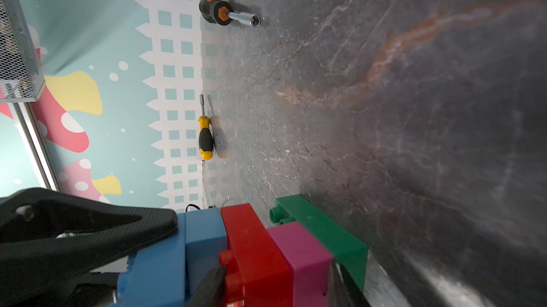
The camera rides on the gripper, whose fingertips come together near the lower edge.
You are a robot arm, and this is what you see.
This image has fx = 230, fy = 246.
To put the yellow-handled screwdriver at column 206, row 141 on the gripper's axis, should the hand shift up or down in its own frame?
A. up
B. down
B. down

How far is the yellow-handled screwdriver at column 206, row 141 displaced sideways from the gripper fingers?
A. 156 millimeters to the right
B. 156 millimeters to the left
B. 156 millimeters to the left

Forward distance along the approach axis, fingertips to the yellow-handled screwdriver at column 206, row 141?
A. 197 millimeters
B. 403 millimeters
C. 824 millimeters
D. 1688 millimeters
B. 403 millimeters

